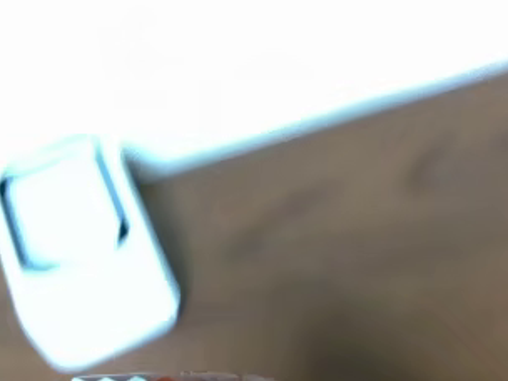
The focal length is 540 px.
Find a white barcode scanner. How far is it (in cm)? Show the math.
Location: (89, 274)
Edge pixels: (9, 283), (150, 222)
Apparent size = sqrt((150 - 9)^2 + (283 - 222)^2) = 154 px
True size: about 9.2 cm
Distance from the camera = focal length * true size / apparent size = 540 * 9.2 / 154 = 32.3 cm
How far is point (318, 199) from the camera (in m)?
0.412
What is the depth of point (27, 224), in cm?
33.8
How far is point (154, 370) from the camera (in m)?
0.351
